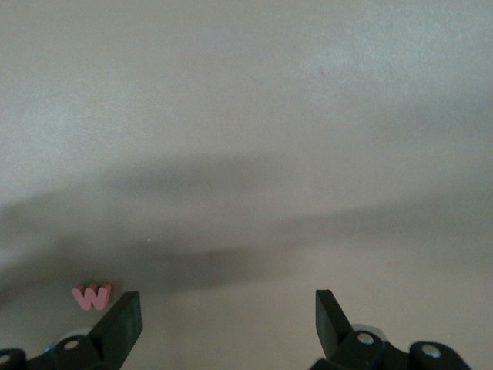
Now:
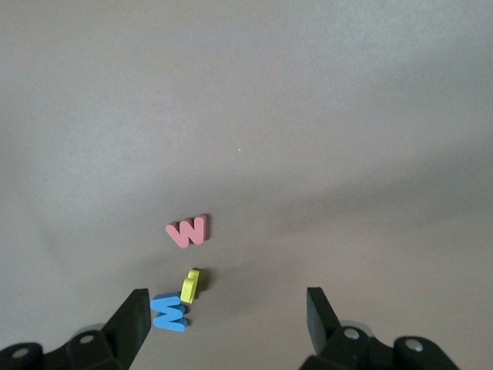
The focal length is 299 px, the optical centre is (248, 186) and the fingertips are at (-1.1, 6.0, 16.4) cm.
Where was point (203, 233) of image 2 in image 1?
[105, 301]
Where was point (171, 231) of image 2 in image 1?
[76, 294]
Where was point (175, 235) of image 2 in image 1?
[79, 298]
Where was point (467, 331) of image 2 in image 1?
out of view
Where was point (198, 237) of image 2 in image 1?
[100, 303]
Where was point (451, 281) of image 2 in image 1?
out of view
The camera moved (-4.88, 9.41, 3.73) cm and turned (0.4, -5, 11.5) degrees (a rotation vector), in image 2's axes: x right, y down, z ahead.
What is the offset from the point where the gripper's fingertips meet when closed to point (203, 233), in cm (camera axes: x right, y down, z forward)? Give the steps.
In image 1: (105, 301)
Lens distortion: small
With the camera's turn undone = (105, 301) rotated by (-0.4, 5, -11.5) degrees = (160, 322)
Shift in y = 322 - 233 = 89 px
Pixels from centre = 322 - 186 = 136 px
Depth = (focal length * move down - pixels from centre * move ahead) / shift = (299 * 9.41 - 136 * 3.73) / 89 = (2813.59 - 507.28) / 89 = 2306.31 / 89 = 25.9 cm
Right of the camera = (x - centre x) * depth / focal length = (203 - 248) * 25.9 / 299 = -3.9 cm
Down from the camera = (y - centre y) * depth / focal length = (233 - 186) * 25.9 / 299 = 4.1 cm
Offset = (right, down, depth) - fingertips = (-3.9, 4.1, 25.9) - (-1.1, 6.0, 16.4) = (-2.8, -1.9, 9.5) cm
Is that point where the fingertips would close? no
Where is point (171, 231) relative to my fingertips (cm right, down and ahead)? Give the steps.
In image 1: (76, 294)
Lens distortion: small
With the camera's turn undone = (76, 294) rotated by (-0.4, 5, -11.5) degrees = (132, 320)
Shift in y = 320 - 231 = 89 px
Pixels from centre = 320 - 186 = 134 px
Depth = (focal length * move down - pixels from centre * move ahead) / shift = (299 * 9.41 - 134 * 3.73) / 89 = (2813.59 - 499.82) / 89 = 2313.77 / 89 = 26.0 cm
Right of the camera = (x - centre x) * depth / focal length = (171 - 248) * 26.0 / 299 = -6.7 cm
Down from the camera = (y - centre y) * depth / focal length = (231 - 186) * 26.0 / 299 = 3.9 cm
Offset = (right, down, depth) - fingertips = (-6.7, 3.9, 26.0) - (-1.1, 6.0, 16.4) = (-5.6, -2.1, 9.6) cm
Is that point where the fingertips would close? no
